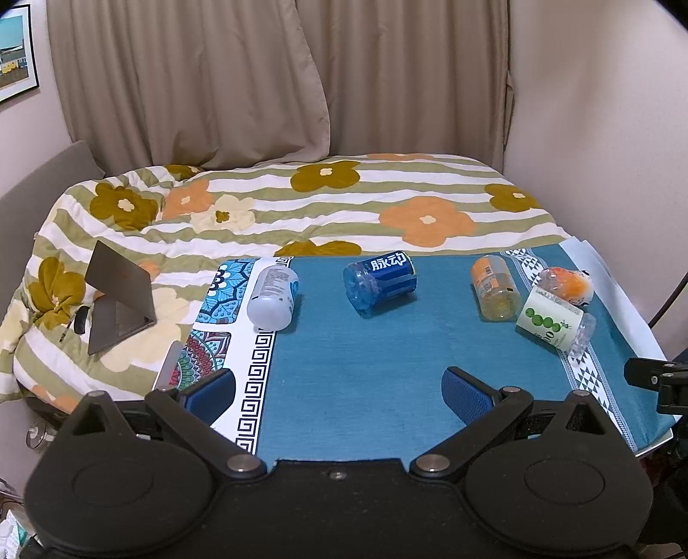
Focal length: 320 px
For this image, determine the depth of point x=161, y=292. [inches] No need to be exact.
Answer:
It's 32 inches away.
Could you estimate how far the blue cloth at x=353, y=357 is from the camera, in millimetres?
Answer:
Around 401 millimetres.
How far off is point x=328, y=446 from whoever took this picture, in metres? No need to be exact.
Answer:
Approximately 0.32 metres.
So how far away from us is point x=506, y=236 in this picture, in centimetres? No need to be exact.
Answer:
Maybe 86 centimetres.
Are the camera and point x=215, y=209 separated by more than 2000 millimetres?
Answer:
no
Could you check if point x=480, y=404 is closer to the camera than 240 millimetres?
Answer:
yes
